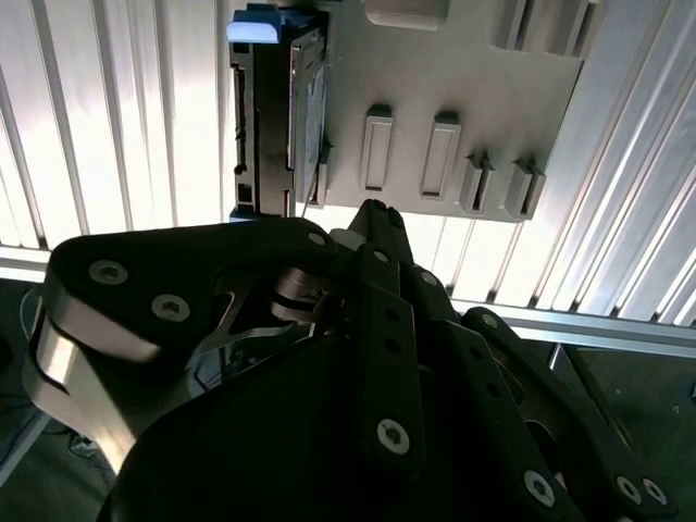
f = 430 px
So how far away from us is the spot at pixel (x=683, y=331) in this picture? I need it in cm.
It's about 40.2 centimeters away.
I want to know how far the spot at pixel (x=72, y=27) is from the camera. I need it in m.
Estimated at 0.280 meters.
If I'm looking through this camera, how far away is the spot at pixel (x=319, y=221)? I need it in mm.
Depth: 349 millimeters.
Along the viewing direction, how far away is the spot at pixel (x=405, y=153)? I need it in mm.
312 millimeters, roughly.
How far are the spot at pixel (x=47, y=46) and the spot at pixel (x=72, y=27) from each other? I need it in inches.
Straight line: 0.9 inches.
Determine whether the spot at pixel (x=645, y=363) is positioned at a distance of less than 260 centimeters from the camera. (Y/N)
Y
